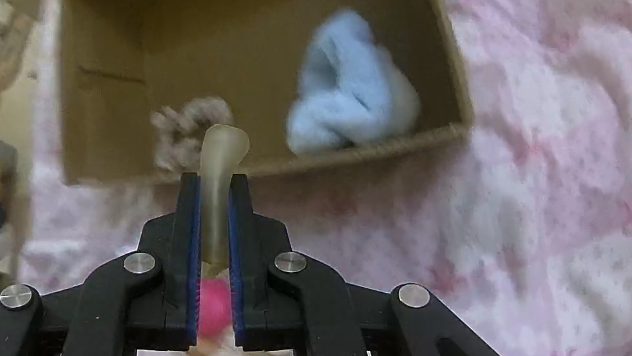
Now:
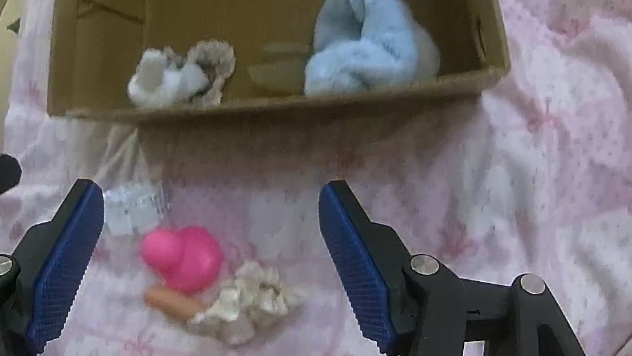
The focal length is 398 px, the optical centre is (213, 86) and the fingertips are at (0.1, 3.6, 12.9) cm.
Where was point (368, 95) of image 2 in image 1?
[346, 147]
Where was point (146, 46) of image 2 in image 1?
[149, 107]
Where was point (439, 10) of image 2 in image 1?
[416, 51]
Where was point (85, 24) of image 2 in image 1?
[88, 93]
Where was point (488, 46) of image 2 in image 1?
[457, 90]
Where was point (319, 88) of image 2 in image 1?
[297, 143]
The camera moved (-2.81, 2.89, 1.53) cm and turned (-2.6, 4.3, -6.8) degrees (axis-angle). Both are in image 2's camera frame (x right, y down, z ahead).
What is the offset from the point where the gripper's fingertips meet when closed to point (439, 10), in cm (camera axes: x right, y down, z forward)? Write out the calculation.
Match in image 1: (416, 51)
Lens distortion: too large to triangulate
Estimated depth: about 23.0 cm
Right of the camera: about 15.0 cm
Down from the camera: about -5.0 cm
Offset = (right, down, depth) - fingertips = (15.0, -5.0, 23.0) - (0.1, 3.6, 12.9) = (14.9, -8.6, 10.1) cm
Between the fingers? no
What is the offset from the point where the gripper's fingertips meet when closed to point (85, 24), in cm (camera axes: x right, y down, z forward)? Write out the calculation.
Match in image 1: (88, 93)
Lens distortion: too large to triangulate
Estimated depth: about 30.9 cm
Right of the camera: about -10.5 cm
Down from the camera: about -5.1 cm
Offset = (right, down, depth) - fingertips = (-10.5, -5.1, 30.9) - (0.1, 3.6, 12.9) = (-10.6, -8.7, 18.0) cm
Between the fingers? no
